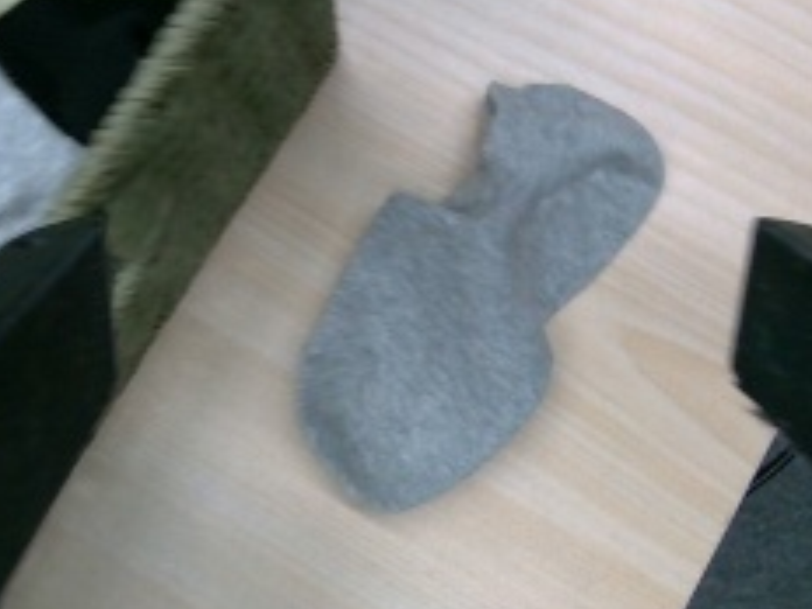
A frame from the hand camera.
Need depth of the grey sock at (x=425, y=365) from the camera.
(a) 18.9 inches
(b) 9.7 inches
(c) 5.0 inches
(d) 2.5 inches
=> (b)
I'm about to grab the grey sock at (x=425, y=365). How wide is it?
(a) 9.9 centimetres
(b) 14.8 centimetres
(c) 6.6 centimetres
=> (c)
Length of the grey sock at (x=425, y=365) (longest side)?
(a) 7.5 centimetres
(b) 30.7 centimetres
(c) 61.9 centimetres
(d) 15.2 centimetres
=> (d)
